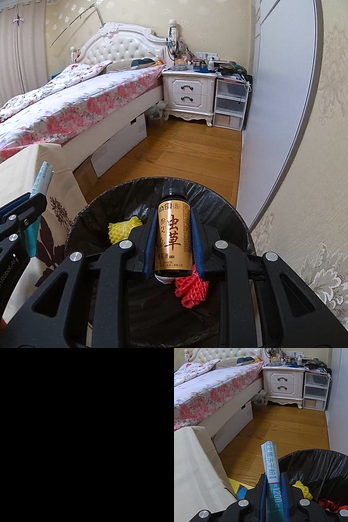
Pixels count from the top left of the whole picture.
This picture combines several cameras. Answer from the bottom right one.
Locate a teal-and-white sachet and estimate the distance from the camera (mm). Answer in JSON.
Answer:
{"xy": [272, 468], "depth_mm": 119}

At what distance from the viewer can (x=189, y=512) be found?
130 mm

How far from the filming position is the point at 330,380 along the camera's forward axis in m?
1.34

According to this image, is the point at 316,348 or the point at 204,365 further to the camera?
the point at 204,365

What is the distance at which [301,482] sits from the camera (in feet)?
0.86

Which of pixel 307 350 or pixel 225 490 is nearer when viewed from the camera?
pixel 225 490

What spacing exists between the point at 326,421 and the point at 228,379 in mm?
1179

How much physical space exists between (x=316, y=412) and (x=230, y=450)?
1.20 metres

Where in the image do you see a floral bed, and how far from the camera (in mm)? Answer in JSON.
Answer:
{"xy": [187, 399], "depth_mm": 655}

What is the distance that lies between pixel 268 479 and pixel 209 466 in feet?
0.40

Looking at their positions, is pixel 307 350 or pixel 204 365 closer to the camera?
pixel 307 350

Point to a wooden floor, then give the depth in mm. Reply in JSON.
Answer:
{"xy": [289, 430], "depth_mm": 1327}

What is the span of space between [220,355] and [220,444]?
171.8 centimetres

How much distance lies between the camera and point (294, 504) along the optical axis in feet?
0.24

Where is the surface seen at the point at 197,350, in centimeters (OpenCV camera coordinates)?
(-130.2, -169.8, 196.4)

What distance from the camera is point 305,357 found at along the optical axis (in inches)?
63.50

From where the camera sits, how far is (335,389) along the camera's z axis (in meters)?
1.10

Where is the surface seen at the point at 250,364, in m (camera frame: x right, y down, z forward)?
(-0.156, -0.934, 1.537)

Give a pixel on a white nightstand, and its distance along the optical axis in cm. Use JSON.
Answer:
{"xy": [282, 384], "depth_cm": 158.2}

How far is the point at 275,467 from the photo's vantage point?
0.397 ft

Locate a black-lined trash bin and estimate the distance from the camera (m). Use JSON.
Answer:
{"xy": [316, 464], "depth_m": 0.285}

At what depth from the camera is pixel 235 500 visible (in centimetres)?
14.6
